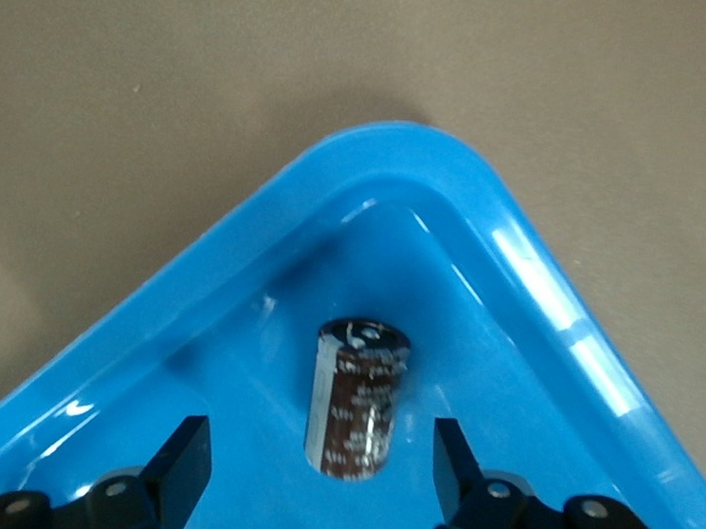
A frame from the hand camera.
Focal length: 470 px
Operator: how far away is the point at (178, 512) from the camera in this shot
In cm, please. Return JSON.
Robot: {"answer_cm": 12.7}
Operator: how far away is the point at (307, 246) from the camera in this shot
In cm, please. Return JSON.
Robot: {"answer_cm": 15.6}
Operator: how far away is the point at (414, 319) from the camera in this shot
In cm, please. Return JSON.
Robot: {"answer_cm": 16.4}
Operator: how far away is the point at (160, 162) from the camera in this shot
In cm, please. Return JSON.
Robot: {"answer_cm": 15.8}
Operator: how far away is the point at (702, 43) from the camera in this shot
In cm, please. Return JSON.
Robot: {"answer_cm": 13.8}
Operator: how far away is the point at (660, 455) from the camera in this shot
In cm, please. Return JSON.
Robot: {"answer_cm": 14.0}
